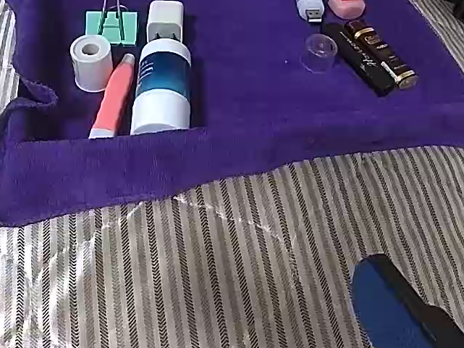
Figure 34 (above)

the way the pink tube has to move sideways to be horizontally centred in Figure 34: right.
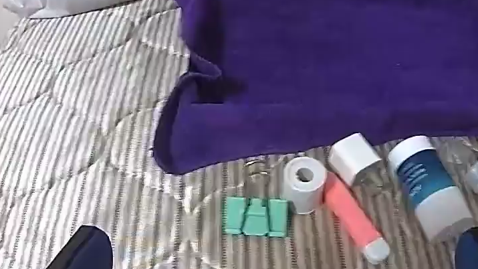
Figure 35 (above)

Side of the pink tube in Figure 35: right.
